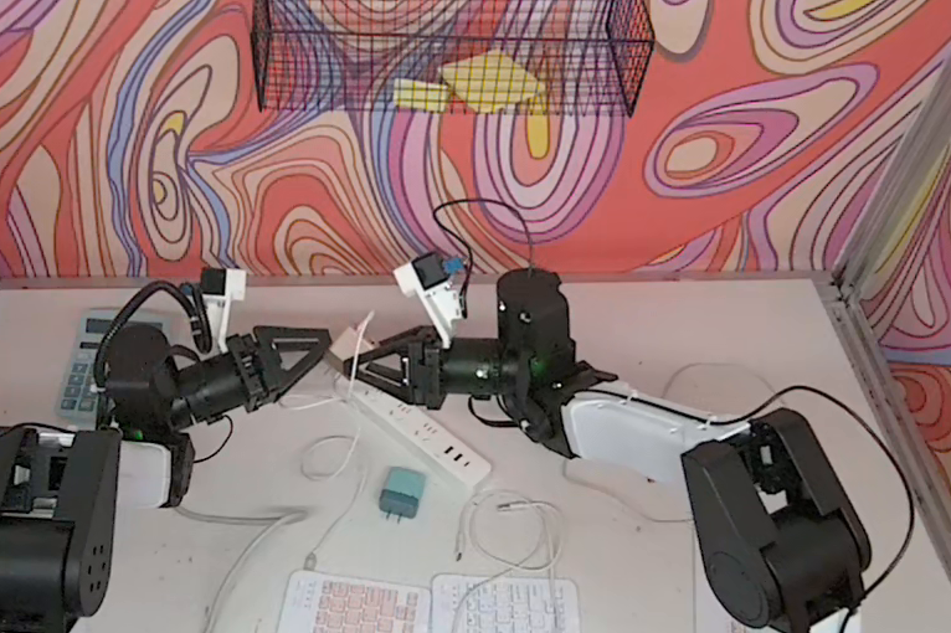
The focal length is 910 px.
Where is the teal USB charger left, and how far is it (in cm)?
(401, 492), 99.9 cm
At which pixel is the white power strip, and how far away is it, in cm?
(395, 435), 105.6 cm
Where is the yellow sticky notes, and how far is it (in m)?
(486, 81), 0.933 m
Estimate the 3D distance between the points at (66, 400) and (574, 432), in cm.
62.4
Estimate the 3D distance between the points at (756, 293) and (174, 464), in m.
0.846
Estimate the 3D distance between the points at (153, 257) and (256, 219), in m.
0.159
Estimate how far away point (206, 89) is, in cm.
105.3
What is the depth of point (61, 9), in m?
0.977
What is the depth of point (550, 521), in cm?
100.0
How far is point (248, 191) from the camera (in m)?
1.167
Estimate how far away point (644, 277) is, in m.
1.263
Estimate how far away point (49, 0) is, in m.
0.967
